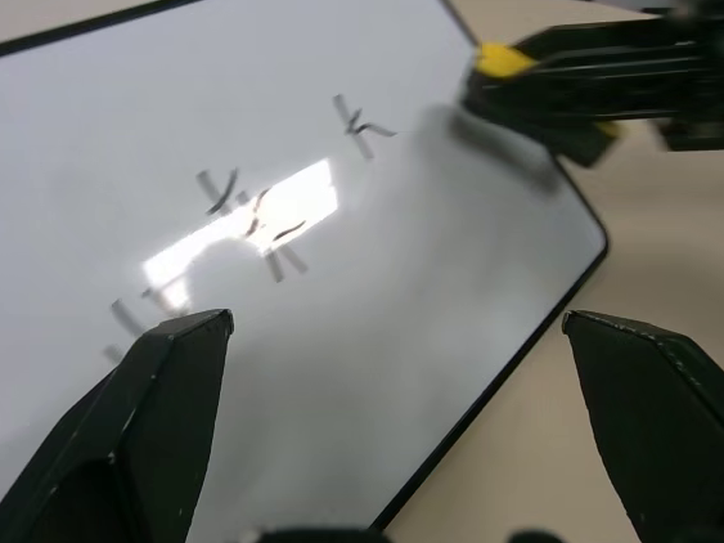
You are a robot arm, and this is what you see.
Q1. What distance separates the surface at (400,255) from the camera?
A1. roughly 211 millimeters

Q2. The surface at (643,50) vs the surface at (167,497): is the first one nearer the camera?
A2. nope

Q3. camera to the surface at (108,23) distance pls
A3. roughly 180 millimeters

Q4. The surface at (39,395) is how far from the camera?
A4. roughly 139 millimeters

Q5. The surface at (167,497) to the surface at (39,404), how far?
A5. roughly 94 millimeters

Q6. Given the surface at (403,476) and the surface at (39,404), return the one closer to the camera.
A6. the surface at (39,404)

